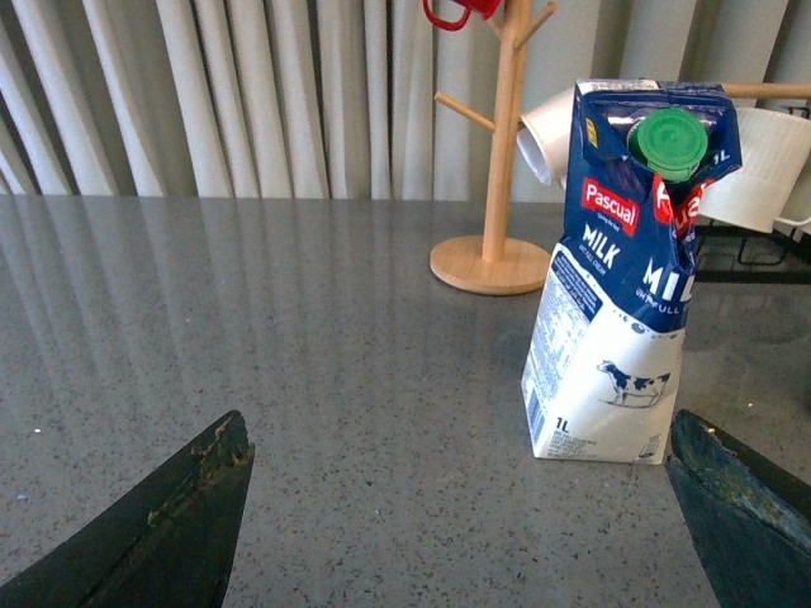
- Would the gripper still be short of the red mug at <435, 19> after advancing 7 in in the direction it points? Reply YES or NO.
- YES
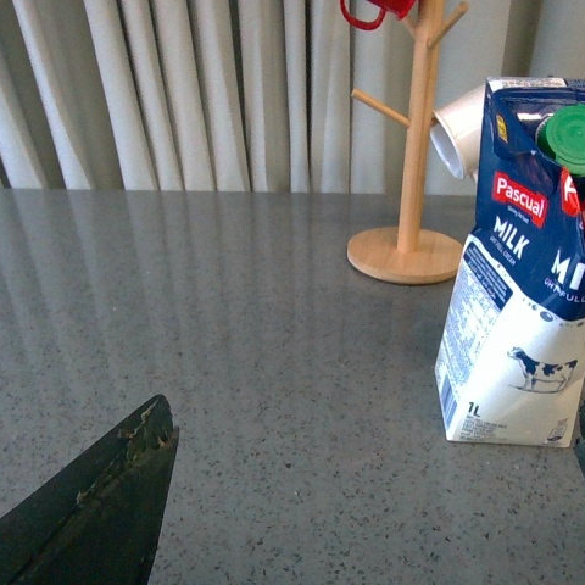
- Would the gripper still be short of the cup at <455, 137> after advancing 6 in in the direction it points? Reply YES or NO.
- YES
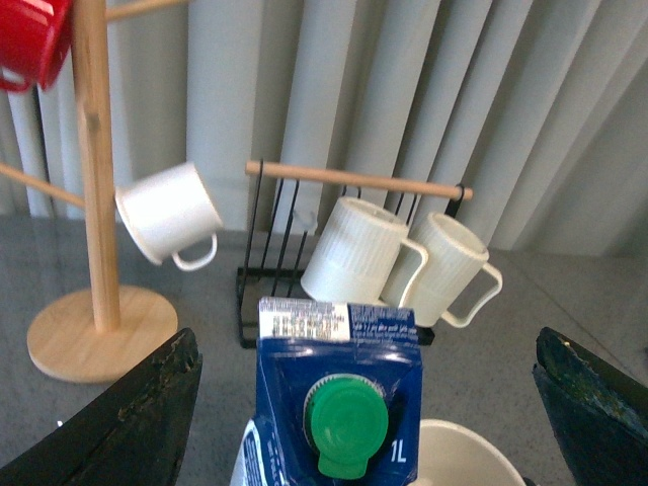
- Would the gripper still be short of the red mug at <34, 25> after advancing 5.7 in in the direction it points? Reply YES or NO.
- YES
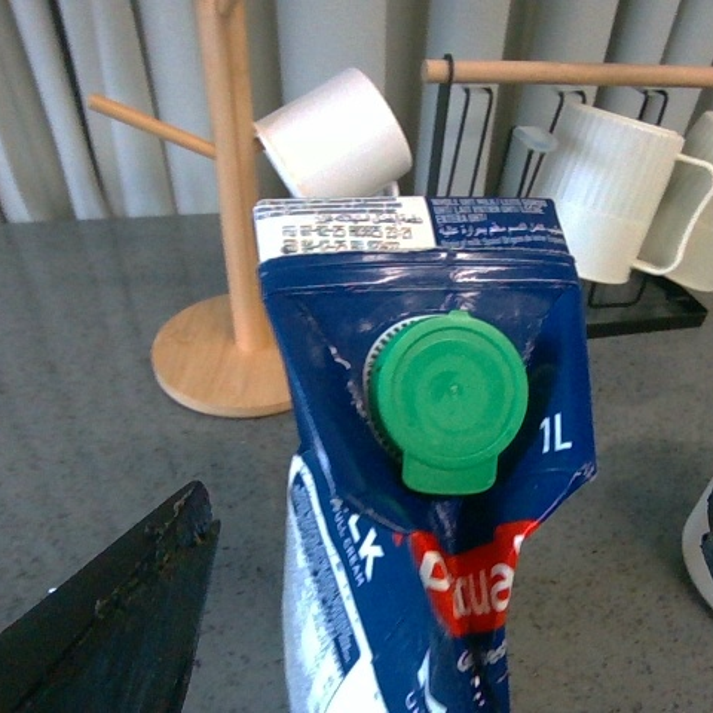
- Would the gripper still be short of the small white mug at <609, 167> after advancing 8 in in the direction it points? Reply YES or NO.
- YES
